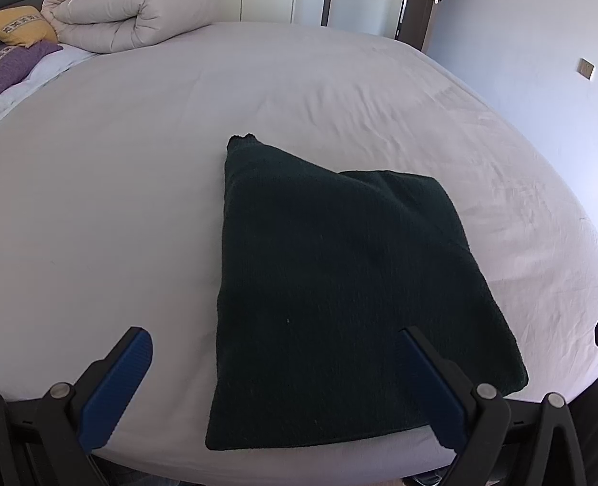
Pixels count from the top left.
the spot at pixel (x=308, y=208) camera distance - 25.6 centimeters
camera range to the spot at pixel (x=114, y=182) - 32.4 centimeters
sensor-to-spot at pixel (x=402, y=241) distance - 24.9 centimeters
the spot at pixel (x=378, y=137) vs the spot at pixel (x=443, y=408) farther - The spot at pixel (x=378, y=137)
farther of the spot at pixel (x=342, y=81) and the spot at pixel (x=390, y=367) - The spot at pixel (x=342, y=81)
